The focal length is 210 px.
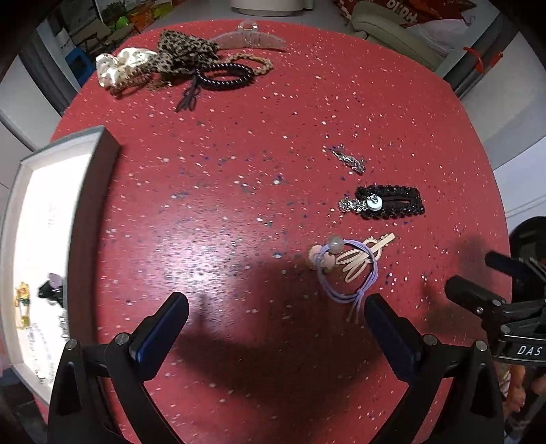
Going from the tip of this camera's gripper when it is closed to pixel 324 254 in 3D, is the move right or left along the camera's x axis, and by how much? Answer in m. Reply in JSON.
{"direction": "right", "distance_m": 0.034}

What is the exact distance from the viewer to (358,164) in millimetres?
173

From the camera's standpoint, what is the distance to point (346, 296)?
0.470ft

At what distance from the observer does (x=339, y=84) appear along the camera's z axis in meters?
0.20

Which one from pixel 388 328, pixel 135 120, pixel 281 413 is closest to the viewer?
pixel 388 328

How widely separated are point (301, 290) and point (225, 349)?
0.07m

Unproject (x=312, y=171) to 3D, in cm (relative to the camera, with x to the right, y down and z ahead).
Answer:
(3.1, -5.1, 16.8)

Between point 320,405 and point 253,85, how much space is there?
1.015ft

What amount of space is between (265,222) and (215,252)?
4.2 centimetres

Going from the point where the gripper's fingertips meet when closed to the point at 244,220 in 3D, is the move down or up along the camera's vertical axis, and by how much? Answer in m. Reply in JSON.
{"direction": "up", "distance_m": 0.045}

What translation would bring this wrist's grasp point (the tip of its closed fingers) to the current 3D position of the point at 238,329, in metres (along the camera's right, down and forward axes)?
(-0.025, 0.032, 0.003)

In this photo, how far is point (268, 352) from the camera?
132 mm

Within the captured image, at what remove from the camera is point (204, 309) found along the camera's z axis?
13.4 centimetres

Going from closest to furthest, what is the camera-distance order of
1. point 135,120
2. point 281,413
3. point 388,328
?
point 388,328
point 281,413
point 135,120

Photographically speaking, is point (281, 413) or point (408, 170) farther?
point (408, 170)

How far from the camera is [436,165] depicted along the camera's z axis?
194 millimetres

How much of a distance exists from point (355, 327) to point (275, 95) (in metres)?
0.23

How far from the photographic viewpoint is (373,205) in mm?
149

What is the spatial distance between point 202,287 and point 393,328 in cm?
12.0

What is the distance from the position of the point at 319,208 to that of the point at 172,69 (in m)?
0.22

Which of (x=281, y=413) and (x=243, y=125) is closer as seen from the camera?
(x=281, y=413)

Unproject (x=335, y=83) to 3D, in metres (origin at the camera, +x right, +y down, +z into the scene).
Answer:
(0.074, -0.184, 0.204)

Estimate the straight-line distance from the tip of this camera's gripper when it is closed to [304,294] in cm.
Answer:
2.6

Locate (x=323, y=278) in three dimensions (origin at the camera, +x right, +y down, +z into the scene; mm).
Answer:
(34, 32, 145)

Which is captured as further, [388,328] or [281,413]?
[281,413]

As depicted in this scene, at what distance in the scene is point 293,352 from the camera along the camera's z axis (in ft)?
0.44

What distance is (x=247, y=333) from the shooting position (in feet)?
0.44
